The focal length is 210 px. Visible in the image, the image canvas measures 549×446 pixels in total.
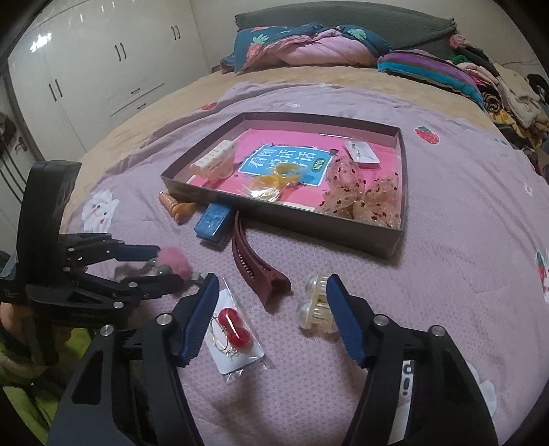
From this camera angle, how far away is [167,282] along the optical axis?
0.159 metres

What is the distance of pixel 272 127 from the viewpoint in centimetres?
38.1

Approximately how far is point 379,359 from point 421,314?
12.5 centimetres

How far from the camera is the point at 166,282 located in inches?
6.25

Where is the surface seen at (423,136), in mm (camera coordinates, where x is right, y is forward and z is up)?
(296, 308, 174)

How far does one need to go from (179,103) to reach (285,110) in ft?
2.335

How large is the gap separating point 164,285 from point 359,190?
0.206 meters

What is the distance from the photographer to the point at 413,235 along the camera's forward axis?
0.187m

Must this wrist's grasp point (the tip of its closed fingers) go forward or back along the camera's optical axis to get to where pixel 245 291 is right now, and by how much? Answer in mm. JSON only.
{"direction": "forward", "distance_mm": 54}

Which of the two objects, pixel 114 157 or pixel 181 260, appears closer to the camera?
pixel 181 260

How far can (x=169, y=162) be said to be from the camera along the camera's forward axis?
36.8 centimetres

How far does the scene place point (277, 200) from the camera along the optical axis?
0.248 metres

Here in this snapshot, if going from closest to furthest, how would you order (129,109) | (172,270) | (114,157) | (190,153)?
(172,270) → (190,153) → (114,157) → (129,109)

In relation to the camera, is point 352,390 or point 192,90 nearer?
point 352,390

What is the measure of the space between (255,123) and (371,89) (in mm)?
476

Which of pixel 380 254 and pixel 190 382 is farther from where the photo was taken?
pixel 380 254

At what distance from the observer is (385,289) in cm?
15.9

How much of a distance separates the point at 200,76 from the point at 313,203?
296.6 centimetres

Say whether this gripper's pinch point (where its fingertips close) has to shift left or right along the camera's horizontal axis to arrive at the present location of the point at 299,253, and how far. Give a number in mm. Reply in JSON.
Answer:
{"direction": "right", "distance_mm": 25}

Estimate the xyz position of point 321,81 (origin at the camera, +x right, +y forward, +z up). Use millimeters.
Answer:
(187, 653, 548)

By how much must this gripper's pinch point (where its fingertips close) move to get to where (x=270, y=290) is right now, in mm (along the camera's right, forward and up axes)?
(-3, 29, -14)

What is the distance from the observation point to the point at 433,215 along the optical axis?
195 millimetres

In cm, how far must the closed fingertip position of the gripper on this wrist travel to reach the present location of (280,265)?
6.4

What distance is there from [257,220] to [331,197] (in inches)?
3.23

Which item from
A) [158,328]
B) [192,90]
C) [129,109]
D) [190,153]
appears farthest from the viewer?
[129,109]

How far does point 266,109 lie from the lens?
454 mm

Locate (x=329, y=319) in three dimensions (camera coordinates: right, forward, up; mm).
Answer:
(40, 135, -67)
